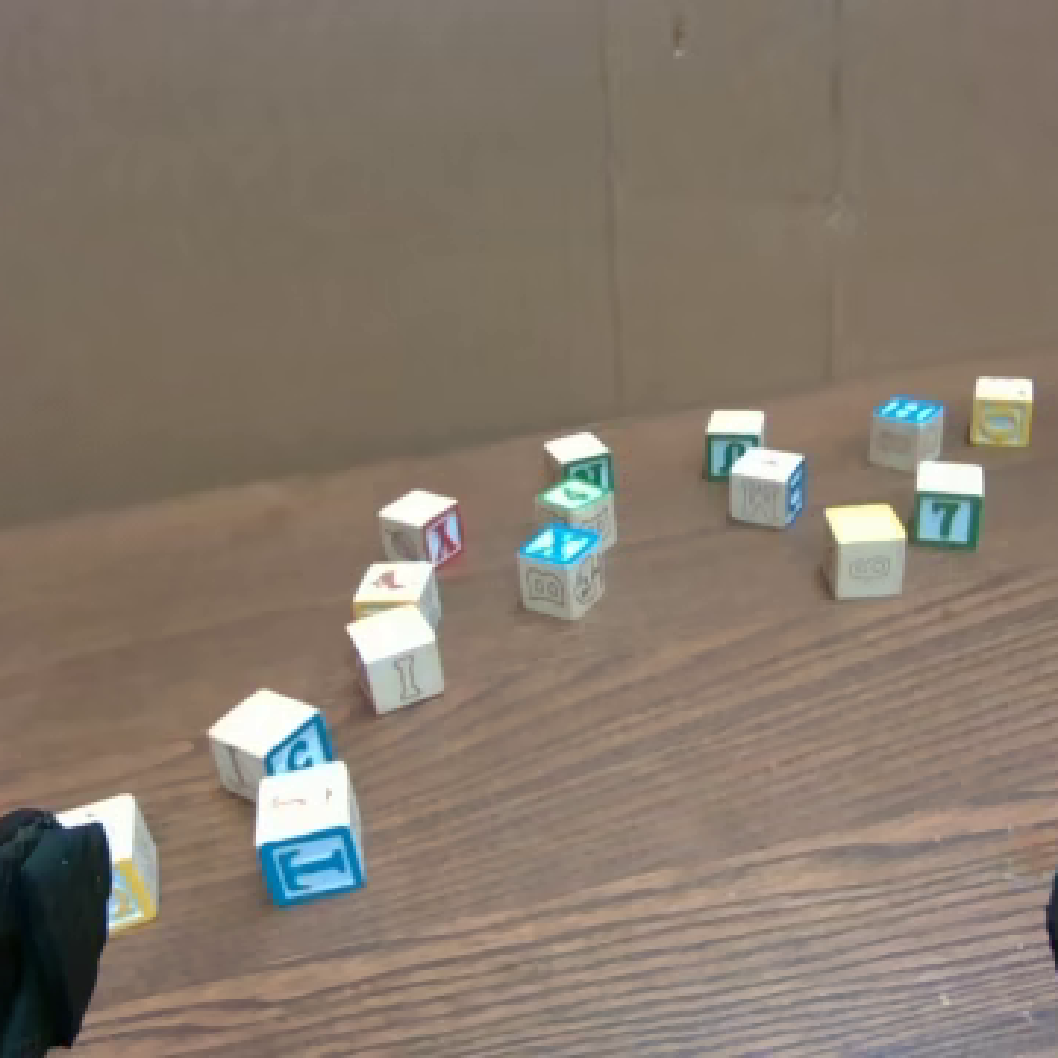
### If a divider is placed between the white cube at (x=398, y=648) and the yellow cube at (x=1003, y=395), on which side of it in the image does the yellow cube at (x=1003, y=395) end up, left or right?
right

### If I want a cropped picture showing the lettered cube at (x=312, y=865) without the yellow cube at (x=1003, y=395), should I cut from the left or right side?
right

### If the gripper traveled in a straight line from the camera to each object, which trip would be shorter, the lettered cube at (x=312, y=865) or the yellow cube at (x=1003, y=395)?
the lettered cube

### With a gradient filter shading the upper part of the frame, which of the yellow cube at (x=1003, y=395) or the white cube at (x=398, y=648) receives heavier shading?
the yellow cube

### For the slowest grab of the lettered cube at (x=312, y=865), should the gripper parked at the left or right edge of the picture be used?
right

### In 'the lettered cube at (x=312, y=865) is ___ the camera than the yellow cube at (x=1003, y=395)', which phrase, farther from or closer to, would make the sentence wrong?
farther from

